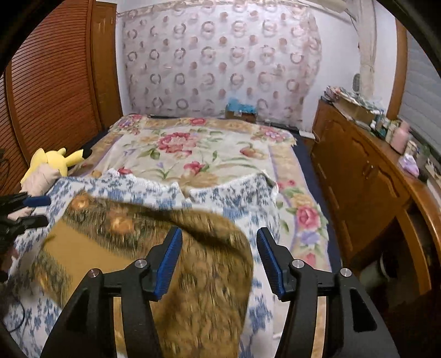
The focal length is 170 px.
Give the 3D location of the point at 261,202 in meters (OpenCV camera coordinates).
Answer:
(0.145, 0.046, 0.585)

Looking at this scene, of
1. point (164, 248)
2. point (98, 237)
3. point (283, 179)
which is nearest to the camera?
point (164, 248)

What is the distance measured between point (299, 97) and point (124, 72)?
200.9 centimetres

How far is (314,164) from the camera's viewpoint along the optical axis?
1.66m

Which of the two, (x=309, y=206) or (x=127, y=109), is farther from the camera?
(x=127, y=109)

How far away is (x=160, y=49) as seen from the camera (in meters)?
1.32

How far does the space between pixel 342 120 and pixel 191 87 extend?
1518 mm

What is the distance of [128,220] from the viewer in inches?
7.29

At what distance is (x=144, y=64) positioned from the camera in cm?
143.6

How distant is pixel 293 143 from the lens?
1.07 metres

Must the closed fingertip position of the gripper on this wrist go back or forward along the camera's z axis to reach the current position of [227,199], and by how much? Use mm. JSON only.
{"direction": "forward", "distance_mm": 504}

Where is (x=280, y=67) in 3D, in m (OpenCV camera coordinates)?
(0.603, -1.197, 1.320)

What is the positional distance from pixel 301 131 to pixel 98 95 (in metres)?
1.99

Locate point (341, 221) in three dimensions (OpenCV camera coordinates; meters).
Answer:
(0.922, 0.247, 1.054)

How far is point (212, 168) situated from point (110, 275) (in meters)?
0.75

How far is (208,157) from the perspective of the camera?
876 mm

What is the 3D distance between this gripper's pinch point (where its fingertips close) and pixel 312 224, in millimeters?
581

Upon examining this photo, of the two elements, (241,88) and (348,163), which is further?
(241,88)

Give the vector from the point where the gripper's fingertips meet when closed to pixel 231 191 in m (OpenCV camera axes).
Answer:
(0.045, -0.025, 0.542)

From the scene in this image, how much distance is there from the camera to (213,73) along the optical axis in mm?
1498

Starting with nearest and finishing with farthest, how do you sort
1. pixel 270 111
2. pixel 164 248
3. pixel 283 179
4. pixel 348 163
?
pixel 164 248, pixel 283 179, pixel 348 163, pixel 270 111

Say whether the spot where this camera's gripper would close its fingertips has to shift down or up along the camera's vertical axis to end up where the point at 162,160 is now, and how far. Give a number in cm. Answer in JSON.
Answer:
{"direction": "up", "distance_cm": 17.6}

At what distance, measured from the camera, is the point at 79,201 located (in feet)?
0.65

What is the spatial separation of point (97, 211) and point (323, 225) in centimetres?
69.6

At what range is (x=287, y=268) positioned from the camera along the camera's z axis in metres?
0.07

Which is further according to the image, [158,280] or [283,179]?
[283,179]

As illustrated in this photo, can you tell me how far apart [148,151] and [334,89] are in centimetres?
162.0
